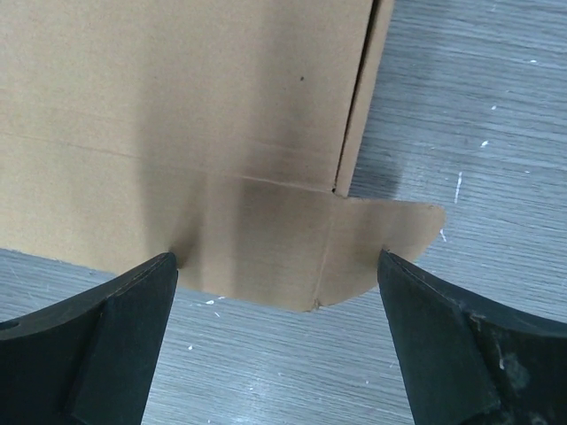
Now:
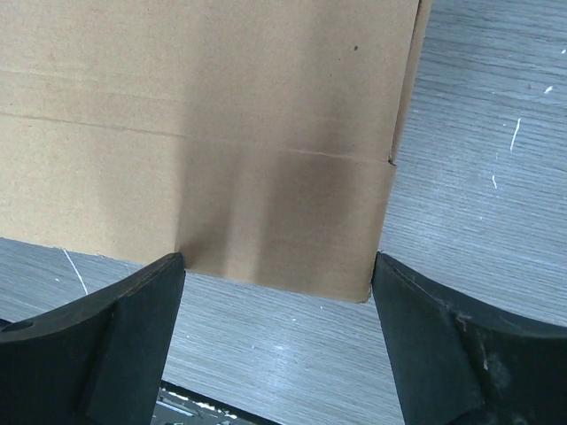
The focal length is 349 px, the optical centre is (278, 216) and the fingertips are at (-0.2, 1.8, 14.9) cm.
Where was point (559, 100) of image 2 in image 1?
[496, 154]
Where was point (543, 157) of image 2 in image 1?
[487, 209]
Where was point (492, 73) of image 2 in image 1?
[429, 128]
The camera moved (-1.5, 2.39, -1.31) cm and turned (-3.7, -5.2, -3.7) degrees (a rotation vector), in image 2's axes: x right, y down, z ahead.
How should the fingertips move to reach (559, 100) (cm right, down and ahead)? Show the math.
In image 1: (496, 154)
Lens distortion: small
Without the rotation = (496, 154) rotated by (3.7, 5.2, 3.7) degrees = (551, 142)
Shift in y = 142 - 100 = 42 px
Pixels from centre = 142 - 216 = -74 px
Depth = (focal length × move down - pixels from centre × move ahead) / shift = (349 × 2.39 - (-74) × (-1.31)) / 42 = (834.11 - 96.94) / 42 = 737.17 / 42 = 17.6 cm
Right of the camera ≈ 14.4 cm
Down from the camera ≈ -5.9 cm
Offset = (right, down, depth) - fingertips = (14.4, -5.9, 17.6) - (-0.2, 1.8, 14.9) = (14.6, -7.7, 2.7) cm
Would closing now pinch that exact spot? no
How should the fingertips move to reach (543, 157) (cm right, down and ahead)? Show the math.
In image 1: (487, 209)
Lens distortion: small
Without the rotation = (487, 209) rotated by (3.7, 5.2, 3.7) degrees = (534, 201)
Shift in y = 201 - 157 = 44 px
Pixels from centre = 201 - 216 = -15 px
Depth = (focal length × move down - pixels from centre × move ahead) / shift = (349 × 2.39 - (-15) × (-1.31)) / 44 = (834.11 - 19.65) / 44 = 814.46 / 44 = 18.5 cm
Right of the camera ≈ 14.2 cm
Down from the camera ≈ -3.2 cm
Offset = (right, down, depth) - fingertips = (14.2, -3.2, 18.5) - (-0.2, 1.8, 14.9) = (14.4, -5.0, 3.6) cm
Would closing now pinch that exact spot? no
